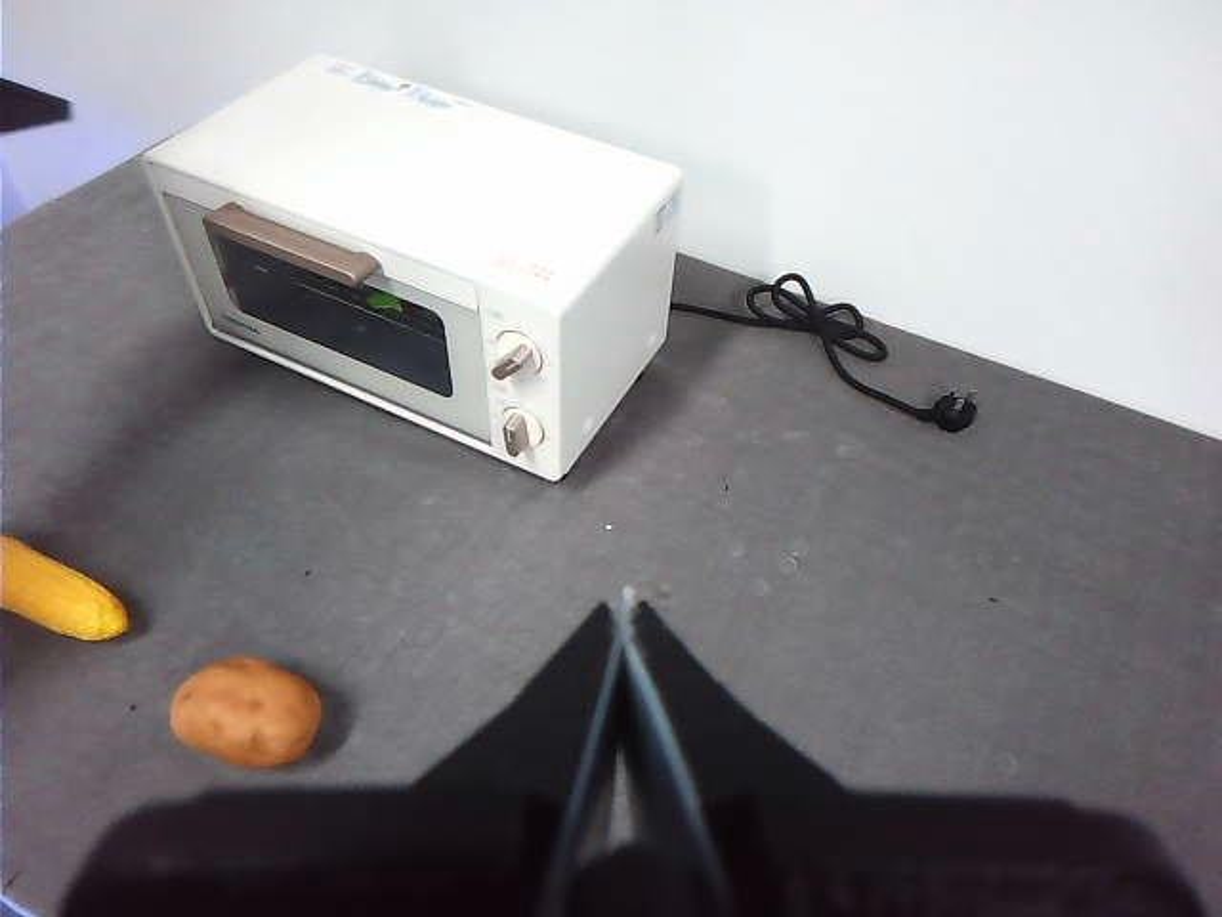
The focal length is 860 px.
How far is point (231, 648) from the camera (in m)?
0.604
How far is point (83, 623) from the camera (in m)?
0.577
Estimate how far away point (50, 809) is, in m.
0.525
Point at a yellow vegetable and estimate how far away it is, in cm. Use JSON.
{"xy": [58, 591], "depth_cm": 58.2}
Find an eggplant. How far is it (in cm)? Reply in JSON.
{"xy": [386, 304], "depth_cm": 63.9}
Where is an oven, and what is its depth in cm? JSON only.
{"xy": [556, 213], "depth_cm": 63.1}
